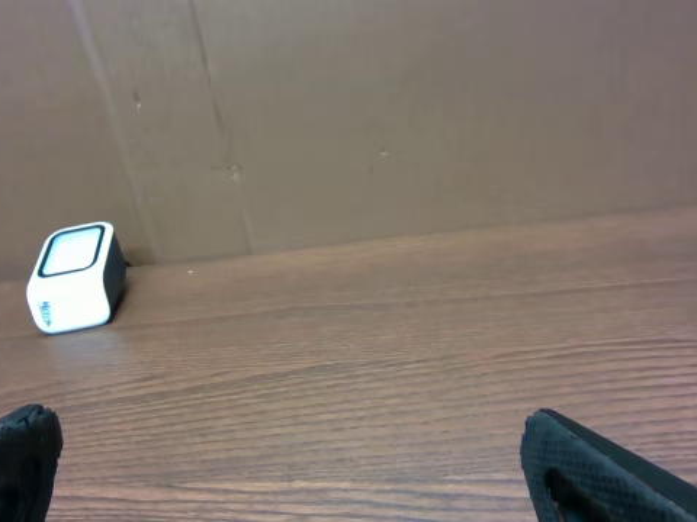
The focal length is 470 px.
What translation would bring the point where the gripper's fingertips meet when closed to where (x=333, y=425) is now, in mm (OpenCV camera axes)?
(-2, 86, 250)

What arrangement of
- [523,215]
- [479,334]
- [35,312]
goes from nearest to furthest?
1. [479,334]
2. [35,312]
3. [523,215]

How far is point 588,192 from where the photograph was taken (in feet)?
1.981

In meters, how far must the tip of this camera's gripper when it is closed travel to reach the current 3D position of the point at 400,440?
0.254

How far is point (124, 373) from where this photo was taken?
43.0 cm

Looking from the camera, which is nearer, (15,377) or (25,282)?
(15,377)

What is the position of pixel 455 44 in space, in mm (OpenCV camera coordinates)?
(117, -242, 536)

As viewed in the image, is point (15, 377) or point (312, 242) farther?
point (312, 242)

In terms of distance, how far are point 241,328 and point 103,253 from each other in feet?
0.664

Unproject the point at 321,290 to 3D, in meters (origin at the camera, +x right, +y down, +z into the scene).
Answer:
(-0.031, 0.033, 0.530)

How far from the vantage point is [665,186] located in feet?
1.966

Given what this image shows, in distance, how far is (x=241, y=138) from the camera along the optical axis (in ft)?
1.919

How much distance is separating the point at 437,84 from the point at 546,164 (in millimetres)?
165

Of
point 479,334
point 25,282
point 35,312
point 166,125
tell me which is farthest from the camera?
point 25,282

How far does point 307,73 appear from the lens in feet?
1.807

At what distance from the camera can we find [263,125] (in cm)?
57.7

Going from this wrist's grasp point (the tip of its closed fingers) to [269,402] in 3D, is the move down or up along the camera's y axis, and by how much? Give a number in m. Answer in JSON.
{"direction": "down", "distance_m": 0.079}

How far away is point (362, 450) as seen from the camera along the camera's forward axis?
1.060 feet

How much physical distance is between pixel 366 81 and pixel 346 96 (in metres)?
0.028

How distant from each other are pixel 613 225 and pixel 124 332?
1.895ft

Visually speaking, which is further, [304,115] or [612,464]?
[304,115]

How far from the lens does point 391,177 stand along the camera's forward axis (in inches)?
23.71

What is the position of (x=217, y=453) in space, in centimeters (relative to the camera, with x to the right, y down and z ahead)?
(-9.5, 13.9, 33.2)

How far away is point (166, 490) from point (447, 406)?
0.206 m

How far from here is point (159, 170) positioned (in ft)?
1.985

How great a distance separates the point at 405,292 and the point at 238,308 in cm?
18.3

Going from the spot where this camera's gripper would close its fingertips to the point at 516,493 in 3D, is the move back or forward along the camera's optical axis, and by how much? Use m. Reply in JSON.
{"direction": "forward", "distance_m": 0.189}
